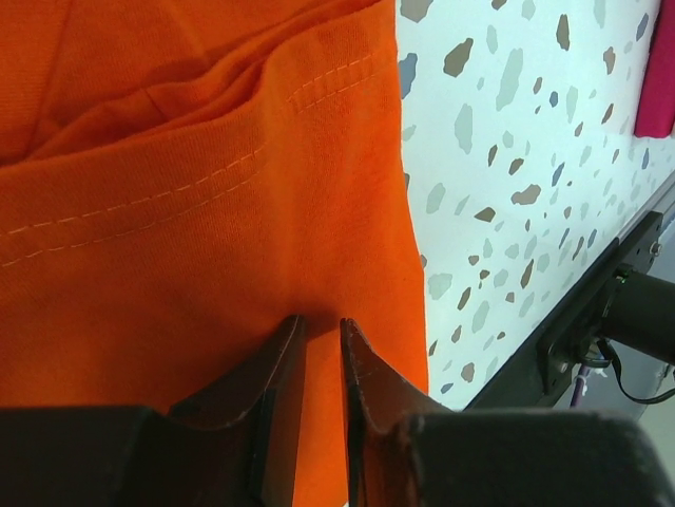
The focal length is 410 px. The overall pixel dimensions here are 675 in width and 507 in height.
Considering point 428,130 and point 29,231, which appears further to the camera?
point 428,130

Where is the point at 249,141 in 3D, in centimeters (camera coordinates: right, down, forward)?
(-2.2, -2.6, 9.3)

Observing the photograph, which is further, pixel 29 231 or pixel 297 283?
pixel 297 283

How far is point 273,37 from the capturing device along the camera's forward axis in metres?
0.098

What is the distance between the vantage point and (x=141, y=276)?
0.301 feet

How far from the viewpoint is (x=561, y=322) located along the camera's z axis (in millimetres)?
316

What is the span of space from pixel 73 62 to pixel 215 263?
0.049 meters

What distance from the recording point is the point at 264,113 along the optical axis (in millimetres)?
94

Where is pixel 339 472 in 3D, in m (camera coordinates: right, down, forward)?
(-0.002, 0.087, 0.165)

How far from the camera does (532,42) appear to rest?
0.189 meters

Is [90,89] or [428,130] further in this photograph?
[428,130]

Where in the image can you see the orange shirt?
[191, 243]

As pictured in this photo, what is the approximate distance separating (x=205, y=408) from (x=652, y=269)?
0.528 metres

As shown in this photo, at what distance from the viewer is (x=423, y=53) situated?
15.0 centimetres

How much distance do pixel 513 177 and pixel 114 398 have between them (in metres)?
0.203

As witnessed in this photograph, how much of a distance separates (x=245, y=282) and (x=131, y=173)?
0.040 meters

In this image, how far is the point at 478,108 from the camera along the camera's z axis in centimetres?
18.0

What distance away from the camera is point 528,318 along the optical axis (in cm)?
29.4
